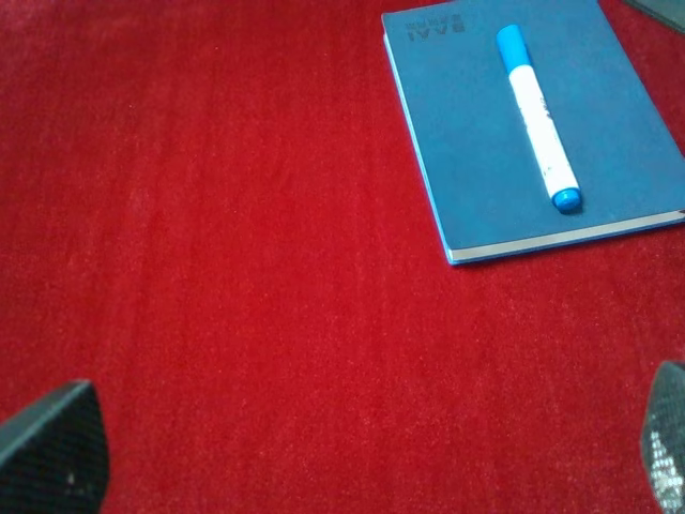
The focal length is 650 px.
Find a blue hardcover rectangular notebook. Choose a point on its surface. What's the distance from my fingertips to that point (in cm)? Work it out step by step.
Where the fingertips would meet: pixel (366, 419), depth ≈ 12.4 cm
Blue hardcover rectangular notebook: pixel (471, 161), depth ≈ 40.5 cm
Ahead = object depth − fingertip depth = 40.5 − 12.4 = 28.1 cm
Right of the fingertips ≈ 7.3 cm
Down from the fingertips ≈ -9.2 cm
Total distance = √(ahead² + right² + down²) = √(28.1² + 7.3² + (-9.2)²) = 30.5 cm
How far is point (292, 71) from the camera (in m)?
0.474
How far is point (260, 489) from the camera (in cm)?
33.1
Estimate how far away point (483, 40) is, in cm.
45.2
